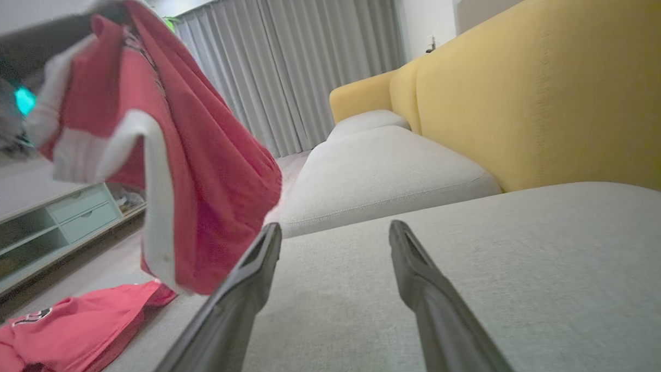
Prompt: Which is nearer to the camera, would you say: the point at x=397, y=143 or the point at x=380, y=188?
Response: the point at x=380, y=188

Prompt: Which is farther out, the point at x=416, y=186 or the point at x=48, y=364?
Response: the point at x=416, y=186

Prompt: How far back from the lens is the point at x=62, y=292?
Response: 145.4 cm

